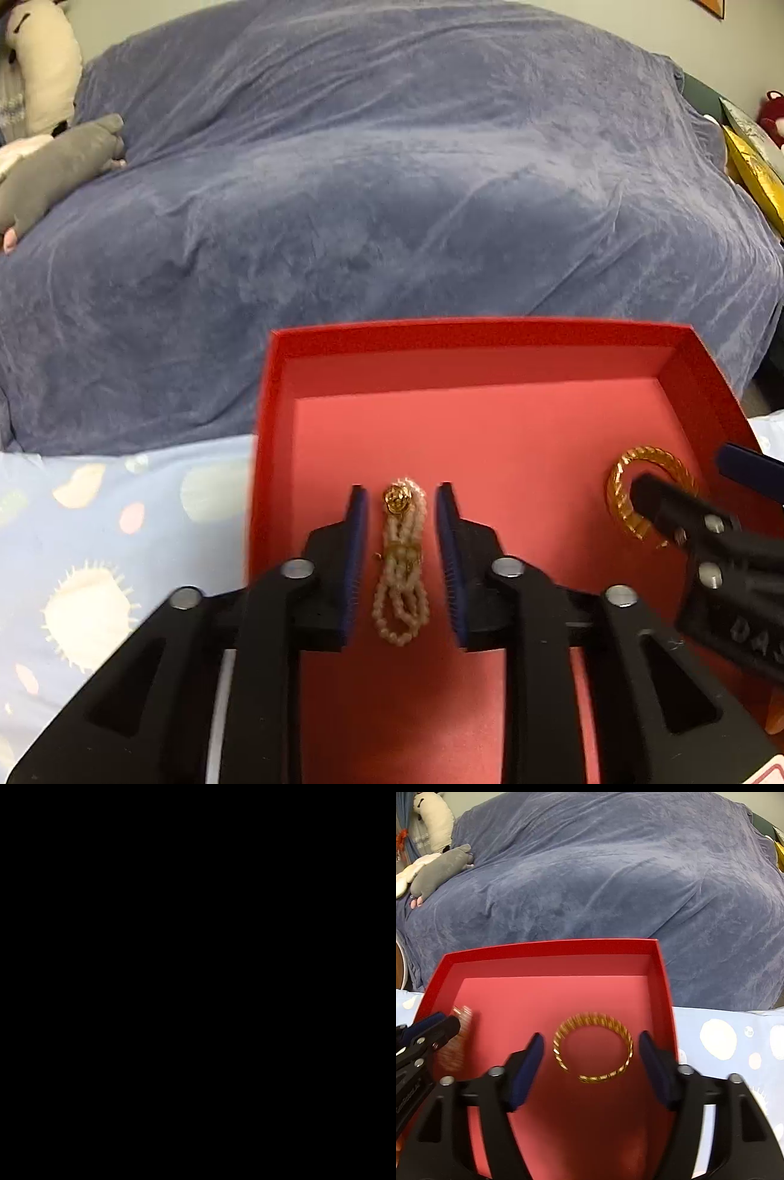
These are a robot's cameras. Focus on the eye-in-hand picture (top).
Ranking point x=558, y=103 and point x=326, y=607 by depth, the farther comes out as point x=558, y=103.
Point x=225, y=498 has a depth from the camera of 16.6 cm.
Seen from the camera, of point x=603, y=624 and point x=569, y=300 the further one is point x=569, y=300.
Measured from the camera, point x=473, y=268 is 53.1 cm away.
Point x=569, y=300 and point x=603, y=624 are 60.3 cm apart.
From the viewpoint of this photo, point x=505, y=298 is 55.8 cm away.
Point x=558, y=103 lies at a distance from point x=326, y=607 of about 107.1 cm.
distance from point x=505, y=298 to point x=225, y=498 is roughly 51.0 cm
